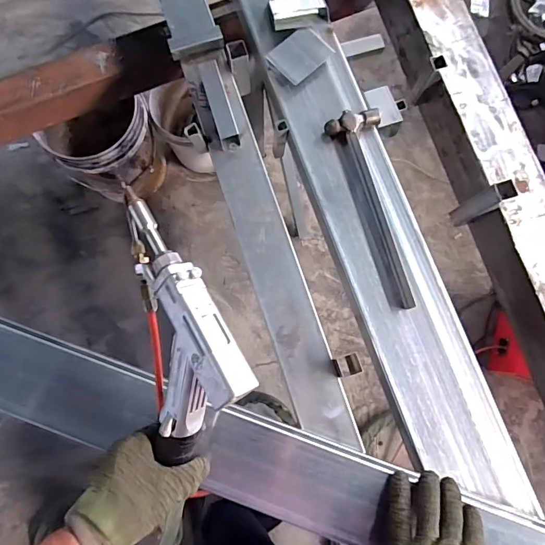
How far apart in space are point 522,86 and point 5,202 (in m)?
1.893

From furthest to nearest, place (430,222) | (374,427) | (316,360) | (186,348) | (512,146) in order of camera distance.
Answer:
(430,222) > (374,427) > (512,146) > (316,360) > (186,348)

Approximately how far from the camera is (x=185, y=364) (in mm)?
383

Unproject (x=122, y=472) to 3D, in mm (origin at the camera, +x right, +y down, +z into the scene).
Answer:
(-148, 197, 405)

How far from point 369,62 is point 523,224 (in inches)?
42.66

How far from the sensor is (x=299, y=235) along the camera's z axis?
1.392 meters

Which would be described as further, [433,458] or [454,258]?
[454,258]

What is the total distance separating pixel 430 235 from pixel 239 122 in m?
0.950

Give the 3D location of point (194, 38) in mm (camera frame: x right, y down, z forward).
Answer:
(-132, -396, 695)

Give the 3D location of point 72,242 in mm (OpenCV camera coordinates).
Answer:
(-695, -106, 1427)

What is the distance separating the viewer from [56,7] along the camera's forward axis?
1.539 metres

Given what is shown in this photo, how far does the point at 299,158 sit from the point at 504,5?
1.419m

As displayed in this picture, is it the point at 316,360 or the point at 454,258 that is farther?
the point at 454,258

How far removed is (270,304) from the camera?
63.0 cm

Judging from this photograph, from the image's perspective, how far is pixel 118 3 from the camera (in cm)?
165.9

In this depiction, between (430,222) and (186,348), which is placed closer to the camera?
(186,348)

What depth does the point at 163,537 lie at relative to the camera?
1.597 ft

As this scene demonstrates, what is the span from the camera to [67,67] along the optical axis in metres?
0.833

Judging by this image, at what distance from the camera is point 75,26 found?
1.550 meters

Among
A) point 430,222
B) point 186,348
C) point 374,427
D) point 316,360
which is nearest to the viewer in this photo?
point 186,348

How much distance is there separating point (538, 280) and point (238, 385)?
1.760ft

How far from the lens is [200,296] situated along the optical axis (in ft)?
1.251

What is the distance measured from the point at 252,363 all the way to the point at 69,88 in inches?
35.04
